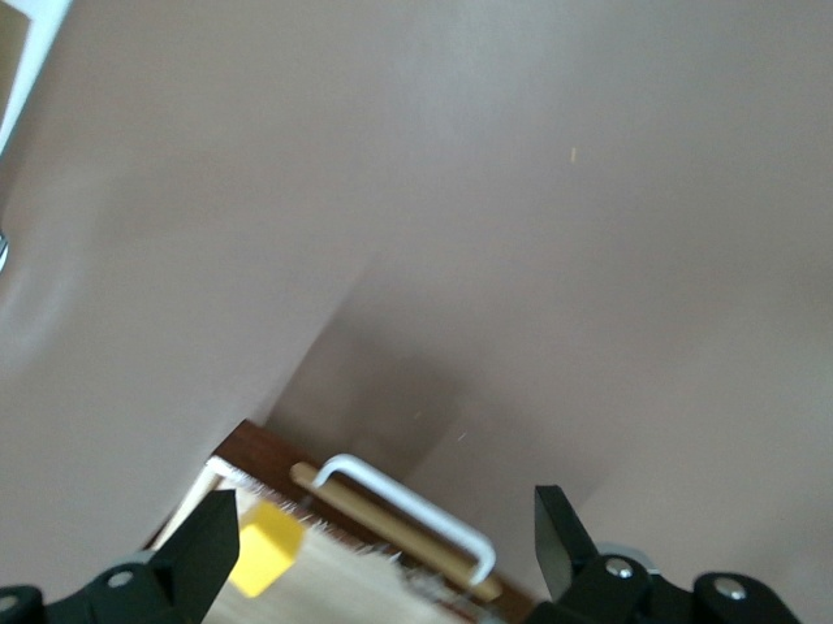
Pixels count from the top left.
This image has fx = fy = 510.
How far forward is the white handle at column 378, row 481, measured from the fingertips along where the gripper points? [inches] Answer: Roughly 9.5 in
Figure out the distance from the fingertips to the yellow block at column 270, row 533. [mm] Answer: Roughly 290 mm
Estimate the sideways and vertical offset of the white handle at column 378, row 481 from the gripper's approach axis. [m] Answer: Left by 0.021 m and down by 0.107 m
